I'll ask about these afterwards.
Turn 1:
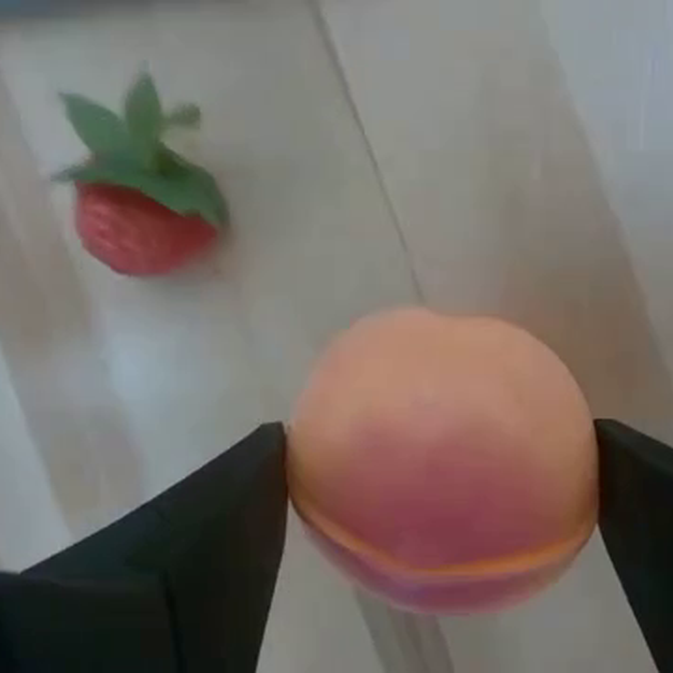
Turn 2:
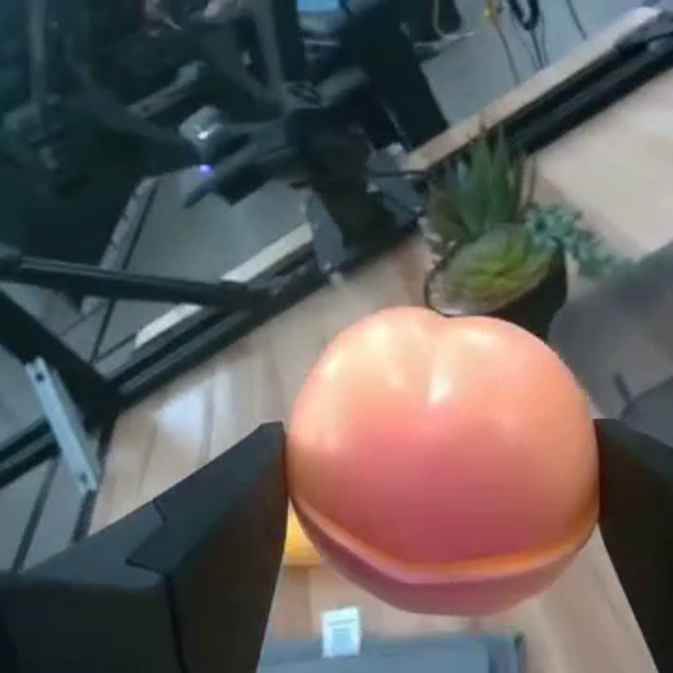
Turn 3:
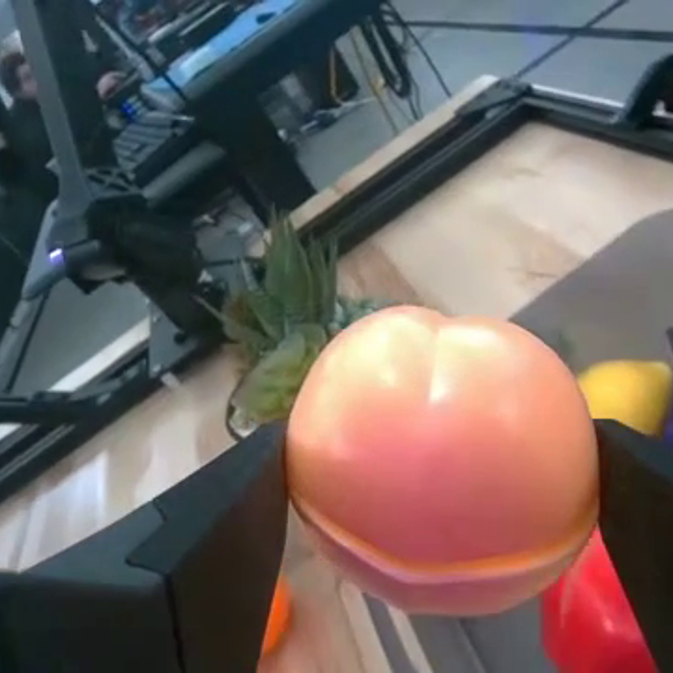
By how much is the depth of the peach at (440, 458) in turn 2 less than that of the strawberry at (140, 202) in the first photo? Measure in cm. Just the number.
4.3
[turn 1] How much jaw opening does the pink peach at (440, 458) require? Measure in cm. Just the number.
4.8
